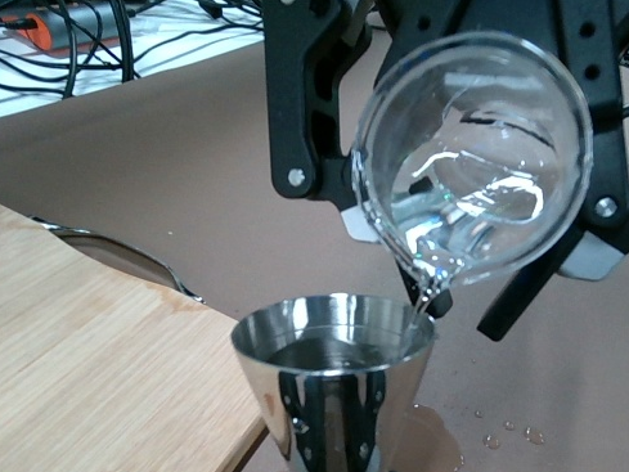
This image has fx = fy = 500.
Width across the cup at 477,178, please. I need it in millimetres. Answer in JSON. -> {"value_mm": 59}
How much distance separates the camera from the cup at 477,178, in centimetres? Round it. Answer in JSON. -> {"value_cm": 13}
